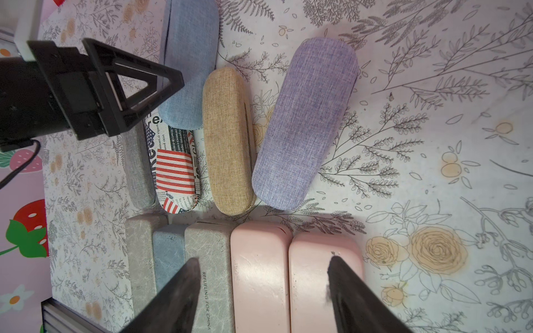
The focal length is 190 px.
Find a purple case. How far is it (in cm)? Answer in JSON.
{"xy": [305, 123], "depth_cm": 17.9}
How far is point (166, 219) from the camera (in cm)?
30.5
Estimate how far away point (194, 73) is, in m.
0.229
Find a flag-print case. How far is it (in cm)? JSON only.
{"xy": [175, 173], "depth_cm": 25.4}
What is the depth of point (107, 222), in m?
0.387
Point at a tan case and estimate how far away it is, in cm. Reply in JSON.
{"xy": [228, 141], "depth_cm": 21.3}
